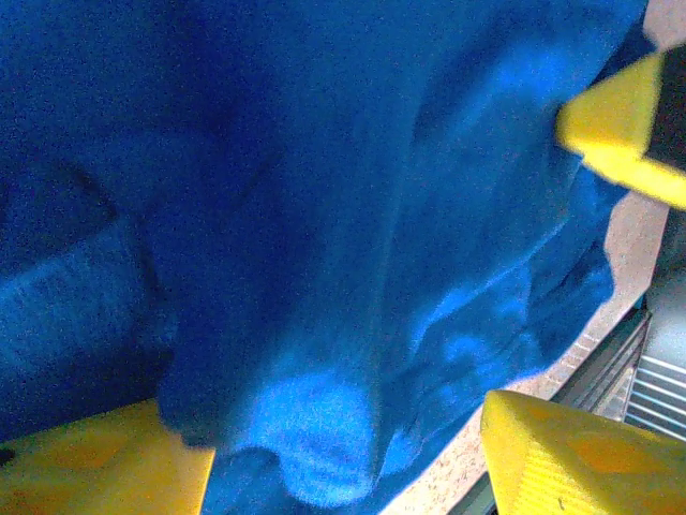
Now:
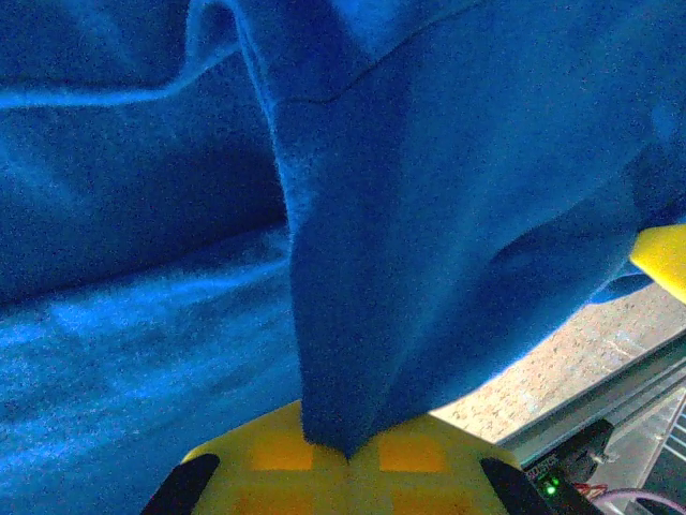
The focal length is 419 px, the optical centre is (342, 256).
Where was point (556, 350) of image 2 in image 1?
hidden
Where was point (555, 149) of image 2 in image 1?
[496, 190]
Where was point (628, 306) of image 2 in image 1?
hidden
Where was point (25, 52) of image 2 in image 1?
out of view
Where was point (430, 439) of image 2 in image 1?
on the gripper
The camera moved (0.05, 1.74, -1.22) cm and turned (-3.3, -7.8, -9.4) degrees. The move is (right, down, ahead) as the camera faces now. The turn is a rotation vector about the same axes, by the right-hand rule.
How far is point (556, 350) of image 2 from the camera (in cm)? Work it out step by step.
In image 1: hidden, so can't triangulate
Estimated depth ≈ 25.0 cm
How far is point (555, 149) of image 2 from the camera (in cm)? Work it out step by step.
In image 1: (496, 190)
Lens distortion: small
Without the rotation = (496, 190) rotated by (3.3, 7.8, 9.4) degrees = (578, 193)
Disparity in y = 193 − 149 = 44 px
Pixels from centre = 193 − 256 = -63 px
Depth = (focal length × move down − pixels from centre × move ahead) ÷ disparity = (419 × 1.74 − (-63) × (-1.22)) ÷ 44 = (729.06 − 76.86) ÷ 44 = 652.2 ÷ 44 = 14.8 cm
